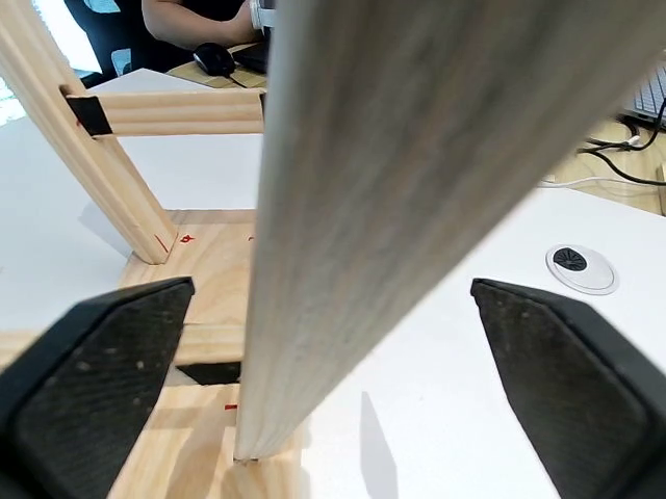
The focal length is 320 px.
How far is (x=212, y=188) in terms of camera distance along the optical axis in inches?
12.41

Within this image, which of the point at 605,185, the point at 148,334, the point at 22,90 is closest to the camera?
the point at 148,334

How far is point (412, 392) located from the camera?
19.3 cm

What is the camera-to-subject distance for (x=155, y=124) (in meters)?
0.196

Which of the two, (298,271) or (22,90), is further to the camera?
(22,90)

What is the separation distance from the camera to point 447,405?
7.41 inches

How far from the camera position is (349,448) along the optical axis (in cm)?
17.5

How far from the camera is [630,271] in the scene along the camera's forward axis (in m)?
0.241

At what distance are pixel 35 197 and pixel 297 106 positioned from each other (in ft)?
1.319

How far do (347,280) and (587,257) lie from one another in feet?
0.902

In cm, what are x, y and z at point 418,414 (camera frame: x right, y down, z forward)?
(5.1, 8.6, 18.6)

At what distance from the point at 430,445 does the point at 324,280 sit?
0.160 m

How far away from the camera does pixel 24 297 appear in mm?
242

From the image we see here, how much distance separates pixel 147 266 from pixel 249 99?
0.512 ft

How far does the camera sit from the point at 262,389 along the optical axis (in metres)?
0.097

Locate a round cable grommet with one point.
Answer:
[581, 268]

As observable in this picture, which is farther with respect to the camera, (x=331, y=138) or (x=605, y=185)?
(x=605, y=185)

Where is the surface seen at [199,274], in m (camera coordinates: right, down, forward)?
(-0.106, 0.005, 0.251)
